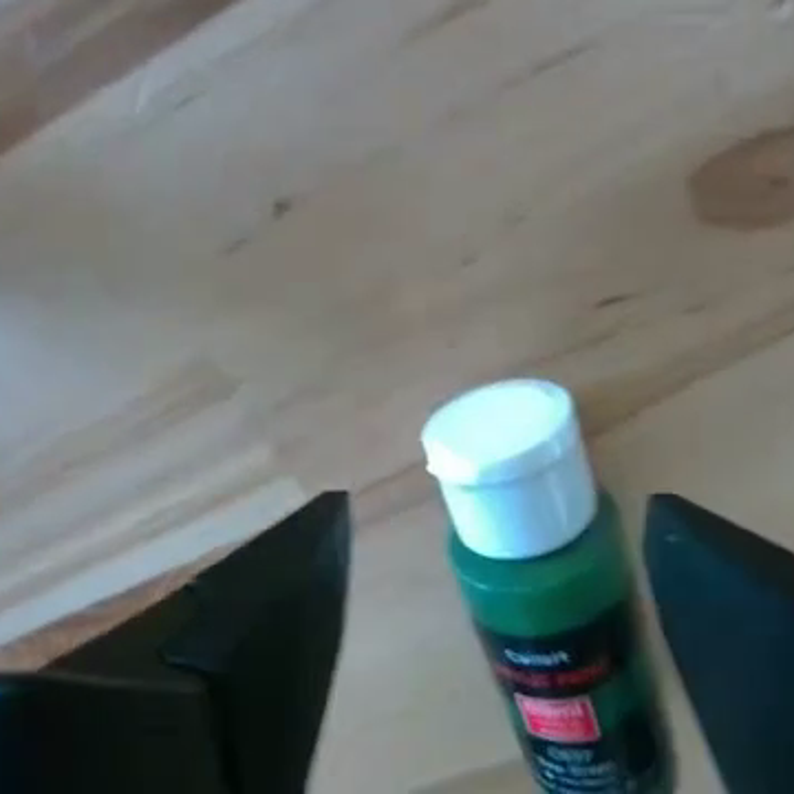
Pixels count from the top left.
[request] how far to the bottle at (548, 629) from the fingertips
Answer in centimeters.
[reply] 3 centimeters.
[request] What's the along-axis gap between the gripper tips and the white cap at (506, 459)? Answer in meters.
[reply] 0.01 meters.
